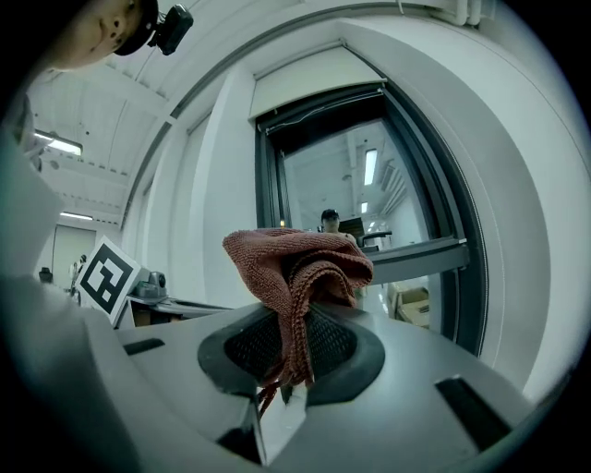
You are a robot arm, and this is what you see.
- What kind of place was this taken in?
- It was taken indoors, in a white-walled room with a large window.
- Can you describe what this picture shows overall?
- A gripper with dark, textured fingers is holding a bunched-up reddish-brown cloth in front of a dark-framed window. The room around it has white walls and ceiling lights, and a board with a black and white square marker stands on the left. Part of a person's face is visible at the top left.
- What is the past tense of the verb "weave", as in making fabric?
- Wove
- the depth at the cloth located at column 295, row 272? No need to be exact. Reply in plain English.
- 9 cm, roughly.
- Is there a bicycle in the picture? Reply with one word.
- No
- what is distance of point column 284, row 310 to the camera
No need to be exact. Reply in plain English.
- It's 8 cm away.
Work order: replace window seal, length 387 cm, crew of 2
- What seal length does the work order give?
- The work order gives a seal length of 387 cm.
